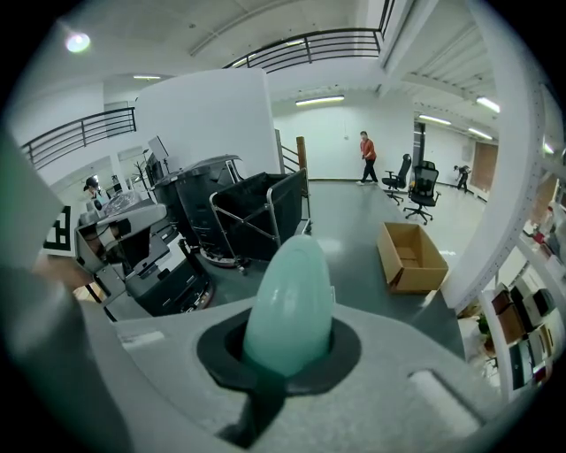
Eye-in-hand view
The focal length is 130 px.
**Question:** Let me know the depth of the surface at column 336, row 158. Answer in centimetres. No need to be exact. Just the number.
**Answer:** 342

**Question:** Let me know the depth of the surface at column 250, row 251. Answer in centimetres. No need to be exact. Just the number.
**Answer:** 108

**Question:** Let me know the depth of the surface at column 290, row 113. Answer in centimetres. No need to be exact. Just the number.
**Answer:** 316

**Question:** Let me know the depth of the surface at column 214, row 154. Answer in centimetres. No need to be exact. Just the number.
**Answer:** 155

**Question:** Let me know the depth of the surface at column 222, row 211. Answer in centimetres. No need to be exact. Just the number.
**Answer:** 90

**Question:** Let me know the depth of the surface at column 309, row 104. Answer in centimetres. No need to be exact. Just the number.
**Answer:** 287

